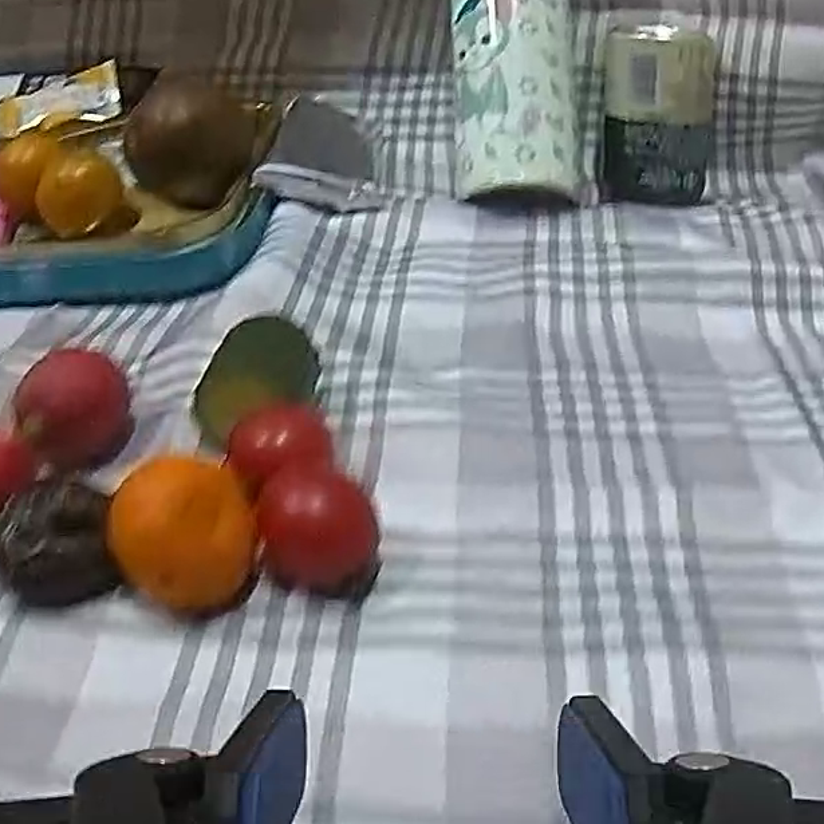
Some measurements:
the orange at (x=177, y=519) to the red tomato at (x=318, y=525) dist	3.9 centimeters
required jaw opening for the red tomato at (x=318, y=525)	3.3 centimeters
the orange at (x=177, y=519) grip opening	4.2 centimeters
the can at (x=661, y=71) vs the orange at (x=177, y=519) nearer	The orange
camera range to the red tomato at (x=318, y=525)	27.3 centimeters
